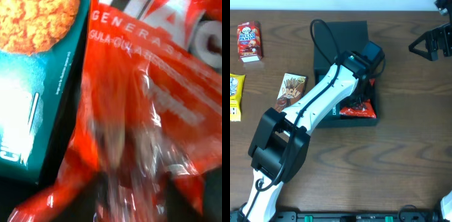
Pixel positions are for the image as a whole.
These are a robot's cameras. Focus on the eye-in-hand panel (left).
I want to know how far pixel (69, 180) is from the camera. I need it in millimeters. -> 93 mm
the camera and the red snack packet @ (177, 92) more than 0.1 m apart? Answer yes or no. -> no
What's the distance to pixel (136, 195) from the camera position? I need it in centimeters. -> 8.7 cm
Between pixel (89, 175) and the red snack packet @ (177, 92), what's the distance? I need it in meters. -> 0.051 m
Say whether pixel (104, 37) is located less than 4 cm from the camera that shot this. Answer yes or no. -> no
